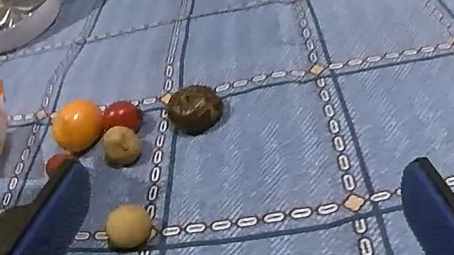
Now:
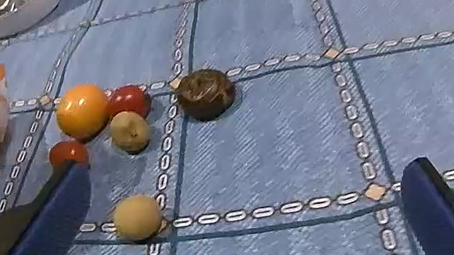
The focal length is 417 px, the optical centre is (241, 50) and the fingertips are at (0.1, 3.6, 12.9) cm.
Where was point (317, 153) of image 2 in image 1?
[300, 166]
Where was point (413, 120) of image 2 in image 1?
[393, 133]
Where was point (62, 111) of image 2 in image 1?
[58, 125]
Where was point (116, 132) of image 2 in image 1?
[109, 145]
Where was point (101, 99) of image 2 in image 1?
[95, 114]
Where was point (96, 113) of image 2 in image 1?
[90, 127]
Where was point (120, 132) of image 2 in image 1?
[112, 146]
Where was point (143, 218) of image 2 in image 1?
[134, 227]
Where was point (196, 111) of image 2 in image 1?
[185, 126]
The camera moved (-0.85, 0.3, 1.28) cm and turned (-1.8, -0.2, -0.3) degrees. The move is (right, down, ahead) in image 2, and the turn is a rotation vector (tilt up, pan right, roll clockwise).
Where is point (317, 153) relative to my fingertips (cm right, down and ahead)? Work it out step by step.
In image 1: (300, 166)
Lens distortion: small
With the camera's turn undone = (300, 166) rotated by (1.8, 0.2, 0.3) degrees = (300, 152)
Disparity in x = 300 - 317 = -17 px
Pixels from centre = 300 - 241 = 59 px
Depth = (focal length * move right - pixels from centre * move ahead) / disparity = (417 * (-0.85) - 59 * 1.28) / (-17) = (-354.45 - 75.52) / (-17) = -429.97 / (-17) = 25.3 cm
Right of the camera ≈ 4.8 cm
Down from the camera ≈ 6.5 cm
From the fingertips = (right, down, depth) - fingertips = (4.8, 6.5, 25.3) - (0.1, 3.6, 12.9) = (4.7, 2.9, 12.4) cm
Would the fingertips close on that exact spot? no
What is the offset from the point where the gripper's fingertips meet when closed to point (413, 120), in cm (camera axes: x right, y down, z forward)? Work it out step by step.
In image 1: (393, 133)
Lens distortion: too large to triangulate
Depth ≈ 24.9 cm
Right of the camera ≈ 11.0 cm
Down from the camera ≈ 4.5 cm
From the fingertips = (right, down, depth) - fingertips = (11.0, 4.5, 24.9) - (0.1, 3.6, 12.9) = (10.9, 0.9, 12.0) cm
Would the fingertips close on that exact spot? no
